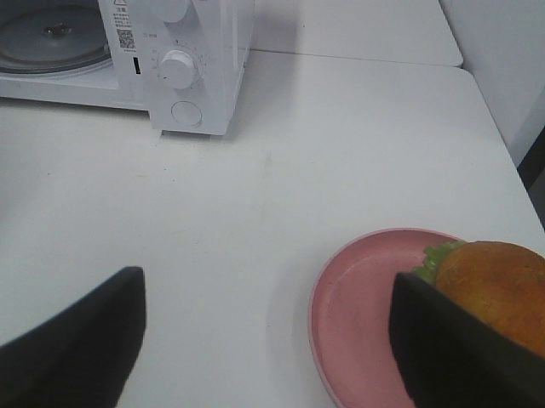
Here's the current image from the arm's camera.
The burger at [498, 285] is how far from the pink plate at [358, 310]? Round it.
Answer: About 12 cm apart.
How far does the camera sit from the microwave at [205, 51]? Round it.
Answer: 44 cm or so.
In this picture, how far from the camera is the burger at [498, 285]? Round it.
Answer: 29 cm.
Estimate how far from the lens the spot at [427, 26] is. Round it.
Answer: Close to 75 cm.
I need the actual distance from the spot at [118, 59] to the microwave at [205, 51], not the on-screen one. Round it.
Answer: About 10 cm, straight-line.
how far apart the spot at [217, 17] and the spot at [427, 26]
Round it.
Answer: About 48 cm.
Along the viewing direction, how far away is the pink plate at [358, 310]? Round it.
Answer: Looks like 38 cm.
